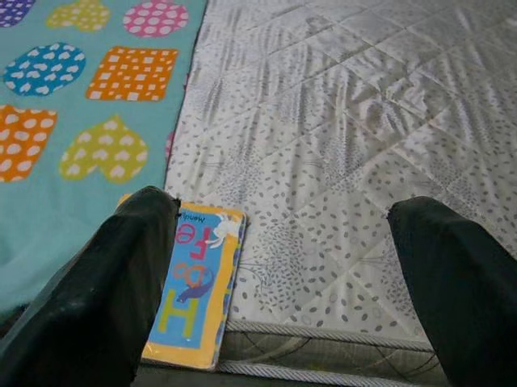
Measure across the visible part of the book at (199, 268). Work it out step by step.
Actual size ≈ 17.7 cm
Edges: (178, 365), (214, 207)
Apparent size = sqrt((214 - 178)^2 + (365 - 207)^2) = 162 px
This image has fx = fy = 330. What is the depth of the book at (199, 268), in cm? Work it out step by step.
Distance = focal length * actual size / apparent size = 330 * 17.7 / 162 = 36.1 cm
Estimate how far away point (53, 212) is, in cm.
41.0
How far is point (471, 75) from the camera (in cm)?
58.5
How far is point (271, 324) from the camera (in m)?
0.350
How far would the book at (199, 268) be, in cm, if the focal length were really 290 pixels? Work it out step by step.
Distance = focal length * actual size / apparent size = 290 * 17.7 / 162 = 31.7 cm
